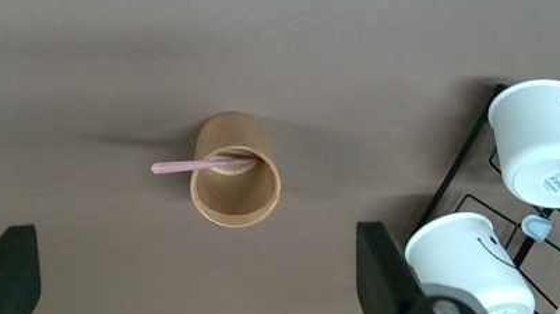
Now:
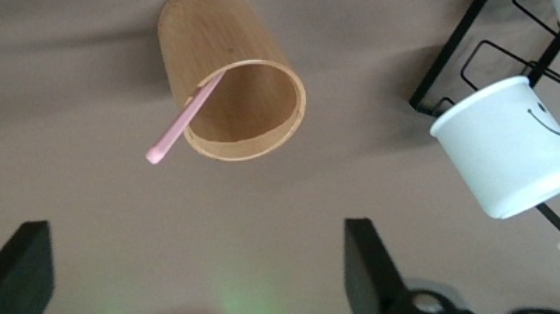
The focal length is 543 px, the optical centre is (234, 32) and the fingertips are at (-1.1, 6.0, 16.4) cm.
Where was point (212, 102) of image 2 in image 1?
[223, 190]
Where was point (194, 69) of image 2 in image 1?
[206, 151]
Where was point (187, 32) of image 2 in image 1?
[210, 134]
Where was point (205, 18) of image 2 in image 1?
[224, 126]
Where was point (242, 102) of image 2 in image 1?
[245, 196]
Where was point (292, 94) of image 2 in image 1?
[272, 183]
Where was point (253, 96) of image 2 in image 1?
[253, 194]
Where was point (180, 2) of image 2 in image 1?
[213, 119]
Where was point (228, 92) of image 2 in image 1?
[237, 189]
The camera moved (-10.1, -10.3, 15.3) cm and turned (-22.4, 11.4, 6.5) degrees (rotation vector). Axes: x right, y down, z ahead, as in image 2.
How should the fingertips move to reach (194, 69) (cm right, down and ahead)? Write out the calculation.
Same point in image 1: (206, 151)
Lens distortion: small
Corrected for the turn = (206, 151) rotated by (22.4, -11.4, -6.5) degrees = (97, -55)
Disparity in y = -55 - 69 = -124 px
Pixels from centre = -55 - 32 = -87 px
Depth = (focal length * move down - pixels from centre * move ahead) / disparity = (543 * (-10.3) - (-87) * 15.3) / (-124) = (-5592.9 - (-1331.1)) / (-124) = -4261.8 / (-124) = 34.4 cm
Right of the camera = (x - centre x) * depth / focal length = (194 - 234) * 34.4 / 543 = -2.5 cm
Down from the camera = (y - centre y) * depth / focal length = (69 - 32) * 34.4 / 543 = 2.3 cm
Offset = (right, down, depth) - fingertips = (-2.5, 2.3, 34.4) - (-1.1, 6.0, 16.4) = (-1.4, -3.7, 18.0) cm
If I closed now, would that point be between the fingertips? no
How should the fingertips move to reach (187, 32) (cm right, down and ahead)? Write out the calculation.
Same point in image 1: (210, 134)
Lens distortion: small
Corrected for the turn = (210, 134) rotated by (22.4, -11.4, -6.5) degrees = (98, -73)
Disparity in y = -73 - 32 = -105 px
Pixels from centre = -73 - 32 = -105 px
Depth = (focal length * move down - pixels from centre * move ahead) / disparity = (543 * (-10.3) - (-105) * 15.3) / (-105) = (-5592.9 - (-1606.5)) / (-105) = -3986.4 / (-105) = 38.0 cm
Right of the camera = (x - centre x) * depth / focal length = (187 - 234) * 38.0 / 543 = -3.3 cm
Down from the camera = (y - centre y) * depth / focal length = (32 - 32) * 38.0 / 543 = 0.0 cm
Offset = (right, down, depth) - fingertips = (-3.3, 0.0, 38.0) - (-1.1, 6.0, 16.4) = (-2.2, -6.0, 21.6) cm
If I closed now, would that point be between the fingertips? no
